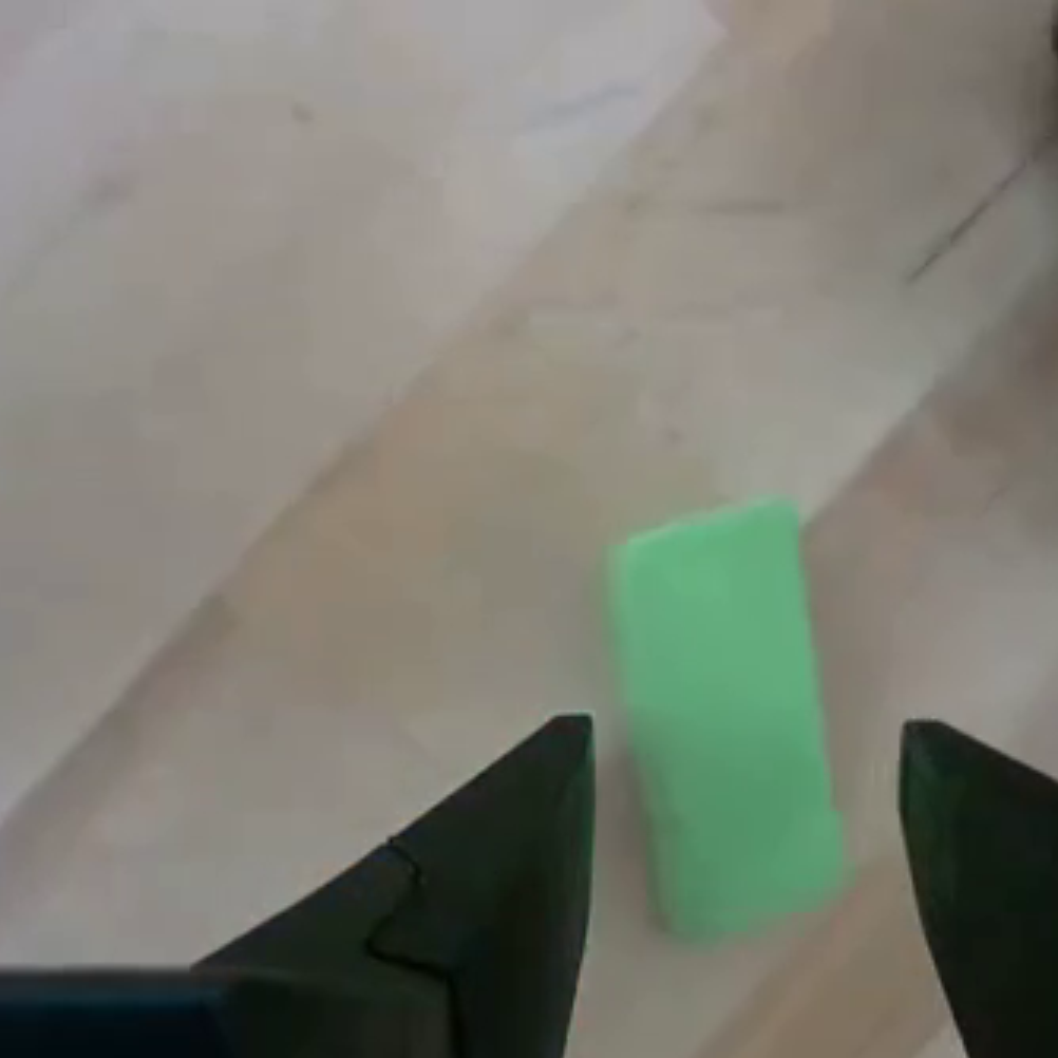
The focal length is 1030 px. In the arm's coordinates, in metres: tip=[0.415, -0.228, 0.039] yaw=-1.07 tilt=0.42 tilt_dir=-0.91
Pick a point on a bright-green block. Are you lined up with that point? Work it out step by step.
Bright-green block: at (720, 679)
Where the gripper would land: (698, 715)
Gap right in the image ≈ 0.002 m
Gap up in the image ≈ 0.004 m
Image right, in the arm's axes = (cos(yaw), sin(yaw)) = (cos(-1.07), sin(-1.07)) = (0.480, -0.877)
Image up, in the arm's axes = (-sin(yaw), cos(yaw)) = (0.877, 0.480)
Move = gap right × image right + gap up × image up = 0.002 × (0.480, -0.877) + 0.004 × (0.877, 0.480) = (0.004, 0.000) m
Goal = tip + move = (0.415, -0.228) + (0.004, 0.000) = (0.419, -0.228) m
Length of the move = √(0.004² + 0.000²) = 0.004 m
Lined up (within 0.02 m)? 0.004 < 0.02, so yes
